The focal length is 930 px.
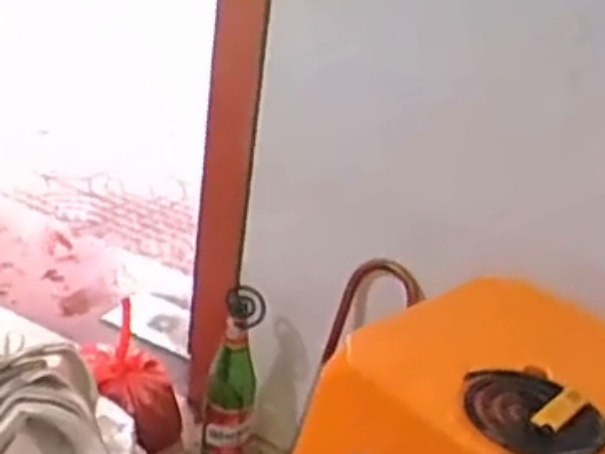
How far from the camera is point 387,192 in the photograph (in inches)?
50.29

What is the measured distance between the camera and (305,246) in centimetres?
135.9

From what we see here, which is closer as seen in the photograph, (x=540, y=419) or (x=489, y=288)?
(x=540, y=419)

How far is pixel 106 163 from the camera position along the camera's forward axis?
104.16 inches

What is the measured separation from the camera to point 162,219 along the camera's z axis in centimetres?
222.6

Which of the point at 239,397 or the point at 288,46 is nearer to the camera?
the point at 288,46

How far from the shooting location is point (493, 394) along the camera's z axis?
852 mm

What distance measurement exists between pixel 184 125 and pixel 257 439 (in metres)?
1.48

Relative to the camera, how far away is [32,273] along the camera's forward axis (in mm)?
1888

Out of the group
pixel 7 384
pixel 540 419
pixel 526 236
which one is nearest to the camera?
pixel 540 419

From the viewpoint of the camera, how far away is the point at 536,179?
119.8 centimetres

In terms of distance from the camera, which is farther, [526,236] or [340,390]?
[526,236]

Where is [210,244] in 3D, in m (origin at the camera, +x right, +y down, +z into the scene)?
(-0.147, 0.028, 1.473)

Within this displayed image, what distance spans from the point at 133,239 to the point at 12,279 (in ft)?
1.18

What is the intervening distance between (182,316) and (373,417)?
3.007ft

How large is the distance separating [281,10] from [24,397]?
58.0cm

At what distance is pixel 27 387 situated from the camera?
1.14 metres

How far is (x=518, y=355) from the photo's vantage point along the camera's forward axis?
0.91 meters

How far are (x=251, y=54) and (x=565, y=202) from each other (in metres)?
0.45

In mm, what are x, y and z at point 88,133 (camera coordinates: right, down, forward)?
(-650, -281, 2774)

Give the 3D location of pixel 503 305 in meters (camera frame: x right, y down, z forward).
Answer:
(0.193, 0.077, 0.937)

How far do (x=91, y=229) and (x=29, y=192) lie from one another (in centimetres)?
20.3

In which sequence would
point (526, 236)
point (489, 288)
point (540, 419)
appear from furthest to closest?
point (526, 236), point (489, 288), point (540, 419)
